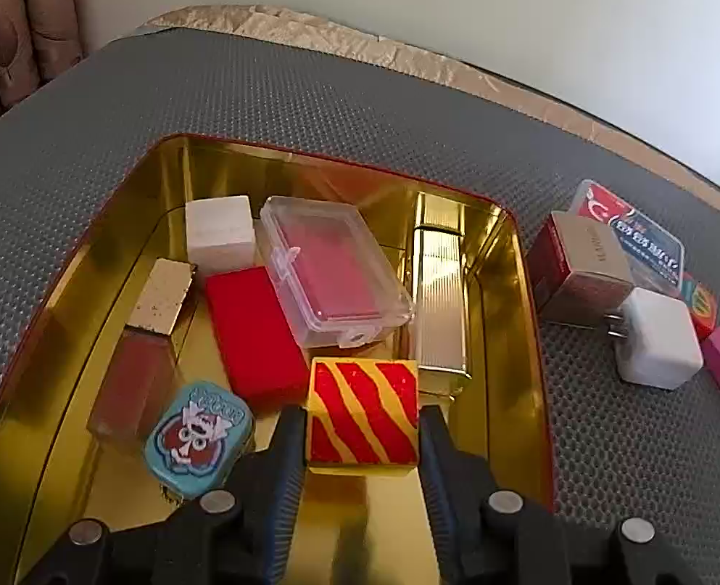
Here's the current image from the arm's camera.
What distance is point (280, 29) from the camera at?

It's 422 millimetres away.

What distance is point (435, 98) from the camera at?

It's 384 millimetres away.

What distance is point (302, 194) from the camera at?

It's 216 millimetres away.

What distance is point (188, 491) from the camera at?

It's 133 millimetres away.

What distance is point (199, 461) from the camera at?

It's 138 millimetres away.

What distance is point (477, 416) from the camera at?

It's 179 millimetres away.

